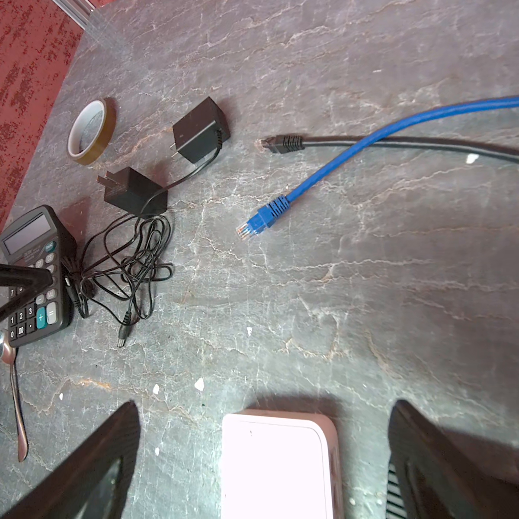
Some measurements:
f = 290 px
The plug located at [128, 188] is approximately 4.0 centimetres in width.
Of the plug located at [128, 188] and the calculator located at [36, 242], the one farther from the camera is the calculator.
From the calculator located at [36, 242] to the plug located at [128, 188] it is 19.8 centimetres.
